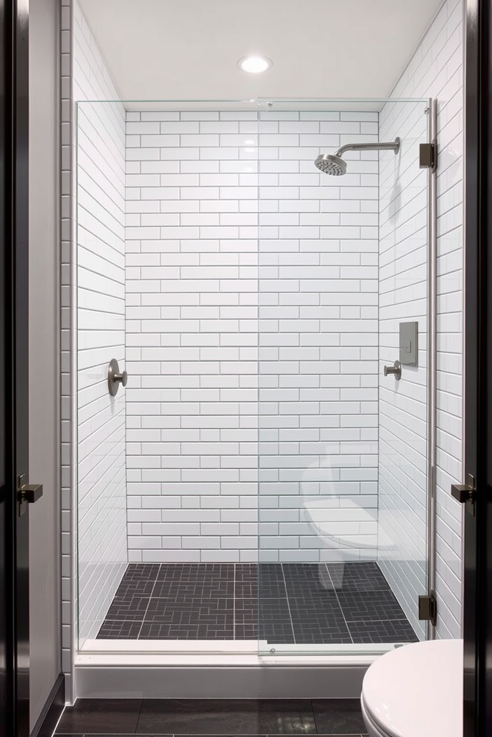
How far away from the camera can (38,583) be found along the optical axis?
5.74ft

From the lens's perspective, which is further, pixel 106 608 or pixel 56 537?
pixel 106 608

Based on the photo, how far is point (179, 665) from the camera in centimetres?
202

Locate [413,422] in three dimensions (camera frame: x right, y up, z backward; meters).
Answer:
(0.62, -0.20, -2.08)

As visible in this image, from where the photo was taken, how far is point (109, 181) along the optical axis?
2602 millimetres

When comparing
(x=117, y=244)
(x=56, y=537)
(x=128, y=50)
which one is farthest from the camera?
(x=117, y=244)

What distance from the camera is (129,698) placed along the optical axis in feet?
6.59

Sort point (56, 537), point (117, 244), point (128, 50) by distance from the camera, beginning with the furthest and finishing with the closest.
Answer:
point (117, 244), point (128, 50), point (56, 537)

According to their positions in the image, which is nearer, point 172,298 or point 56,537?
point 56,537

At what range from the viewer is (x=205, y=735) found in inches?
71.3

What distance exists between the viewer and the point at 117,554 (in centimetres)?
282

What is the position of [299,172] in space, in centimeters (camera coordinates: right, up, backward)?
(19, 69, -198)

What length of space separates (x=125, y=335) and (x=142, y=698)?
1.73 metres

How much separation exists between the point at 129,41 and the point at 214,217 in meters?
0.98

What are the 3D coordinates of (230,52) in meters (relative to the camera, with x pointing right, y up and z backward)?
(-0.06, 1.32, -2.34)

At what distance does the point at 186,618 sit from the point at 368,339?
1484 millimetres

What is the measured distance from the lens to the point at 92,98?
2252 mm

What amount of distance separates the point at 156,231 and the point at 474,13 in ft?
7.46

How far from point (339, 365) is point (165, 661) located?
4.08 feet

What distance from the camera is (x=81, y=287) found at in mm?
2078

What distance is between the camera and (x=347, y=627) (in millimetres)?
2045

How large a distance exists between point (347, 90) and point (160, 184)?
106 centimetres

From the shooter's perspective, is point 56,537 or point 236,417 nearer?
point 56,537
